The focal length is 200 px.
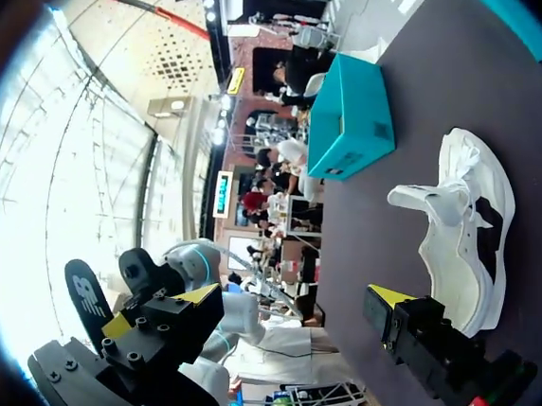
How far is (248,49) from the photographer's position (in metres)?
5.059

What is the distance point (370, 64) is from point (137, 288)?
758mm

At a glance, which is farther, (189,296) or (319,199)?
(319,199)

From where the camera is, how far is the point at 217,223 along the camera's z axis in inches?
264.09

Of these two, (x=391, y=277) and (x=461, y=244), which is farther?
(x=391, y=277)

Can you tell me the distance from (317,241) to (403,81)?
251.3 centimetres

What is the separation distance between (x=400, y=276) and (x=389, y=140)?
0.316 m

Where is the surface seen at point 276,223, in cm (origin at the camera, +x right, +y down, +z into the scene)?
(7.7, 31.0, 296.6)

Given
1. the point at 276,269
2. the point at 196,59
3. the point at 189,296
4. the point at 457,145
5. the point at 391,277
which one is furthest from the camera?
the point at 196,59

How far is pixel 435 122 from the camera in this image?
0.256m

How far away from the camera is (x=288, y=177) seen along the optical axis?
119.74 inches

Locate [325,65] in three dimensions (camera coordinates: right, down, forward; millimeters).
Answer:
(503, -1418, 1633)

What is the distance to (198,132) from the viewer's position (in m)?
5.874

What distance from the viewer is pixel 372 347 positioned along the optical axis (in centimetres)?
36.3

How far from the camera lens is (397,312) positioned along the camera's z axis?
2.48 inches

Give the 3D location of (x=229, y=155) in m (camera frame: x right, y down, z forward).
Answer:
(-1.400, -1.590, 6.496)

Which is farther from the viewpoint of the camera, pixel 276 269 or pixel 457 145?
pixel 276 269

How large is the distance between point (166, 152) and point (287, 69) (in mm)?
5313

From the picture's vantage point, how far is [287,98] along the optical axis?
3.686 meters

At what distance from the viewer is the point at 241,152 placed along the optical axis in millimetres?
6465

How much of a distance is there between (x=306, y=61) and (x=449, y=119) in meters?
1.937

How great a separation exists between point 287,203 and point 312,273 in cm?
100.6

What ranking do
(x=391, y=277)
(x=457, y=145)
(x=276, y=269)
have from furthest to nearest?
1. (x=276, y=269)
2. (x=391, y=277)
3. (x=457, y=145)
